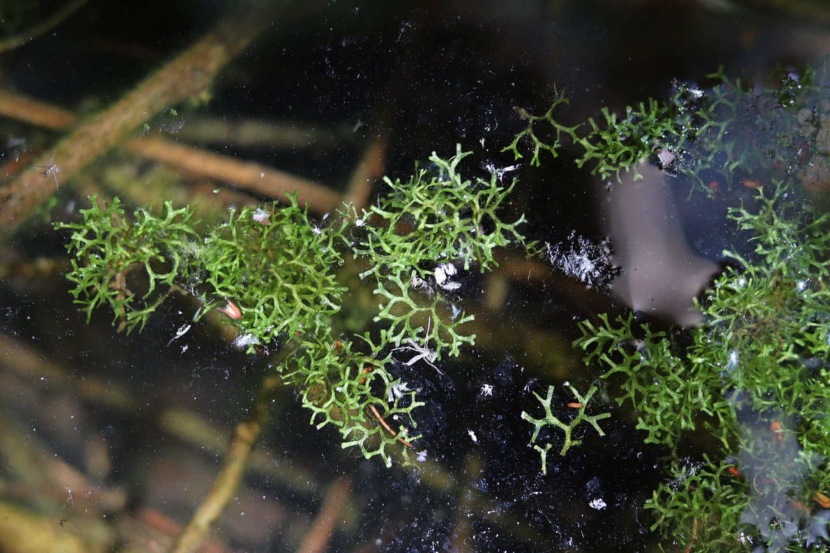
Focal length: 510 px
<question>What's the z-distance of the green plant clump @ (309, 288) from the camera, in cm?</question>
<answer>The camera is 6 cm from the green plant clump @ (309, 288).</answer>
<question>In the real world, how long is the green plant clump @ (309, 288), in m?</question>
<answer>I make the green plant clump @ (309, 288) about 0.06 m.</answer>
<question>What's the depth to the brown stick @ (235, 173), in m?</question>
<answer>Roughly 0.06 m.</answer>
